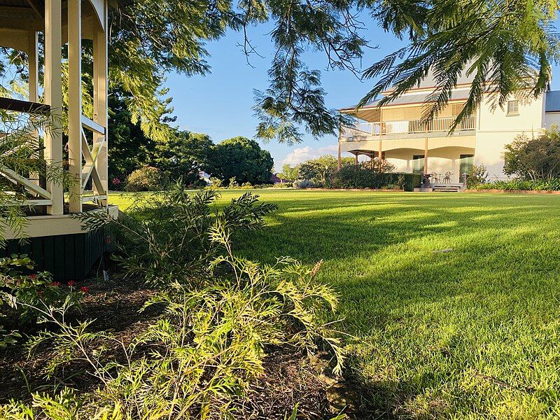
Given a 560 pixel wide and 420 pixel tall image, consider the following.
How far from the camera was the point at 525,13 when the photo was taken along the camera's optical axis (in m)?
1.58

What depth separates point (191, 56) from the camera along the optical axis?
710cm

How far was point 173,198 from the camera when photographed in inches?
134

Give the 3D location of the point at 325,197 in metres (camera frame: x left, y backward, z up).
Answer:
(-1.50, -12.07, 0.41)

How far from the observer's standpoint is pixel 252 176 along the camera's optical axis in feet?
122

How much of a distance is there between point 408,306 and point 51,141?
3446 mm

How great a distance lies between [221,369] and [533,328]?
2096 millimetres

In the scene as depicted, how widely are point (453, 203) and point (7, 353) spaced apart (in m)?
9.53

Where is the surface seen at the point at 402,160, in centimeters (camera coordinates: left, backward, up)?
(-933, -2753, 375)

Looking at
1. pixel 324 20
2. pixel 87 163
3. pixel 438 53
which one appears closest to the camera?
pixel 438 53

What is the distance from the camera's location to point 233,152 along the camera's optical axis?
3669cm

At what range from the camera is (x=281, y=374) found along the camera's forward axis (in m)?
1.89

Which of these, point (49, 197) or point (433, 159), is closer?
point (49, 197)

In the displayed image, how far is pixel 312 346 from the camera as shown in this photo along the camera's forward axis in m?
2.01

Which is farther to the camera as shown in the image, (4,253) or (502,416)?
(4,253)

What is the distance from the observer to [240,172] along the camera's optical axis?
36.4 meters

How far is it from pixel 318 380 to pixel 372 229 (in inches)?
158

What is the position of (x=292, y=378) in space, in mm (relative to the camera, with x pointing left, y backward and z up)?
(-66, -1853, -860)

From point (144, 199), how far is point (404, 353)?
3.51 metres

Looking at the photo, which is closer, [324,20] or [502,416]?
[502,416]

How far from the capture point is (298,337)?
212 centimetres

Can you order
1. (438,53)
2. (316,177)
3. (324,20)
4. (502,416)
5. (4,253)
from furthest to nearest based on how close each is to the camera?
(316,177) → (324,20) → (4,253) → (438,53) → (502,416)

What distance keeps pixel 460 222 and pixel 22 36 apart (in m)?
8.12
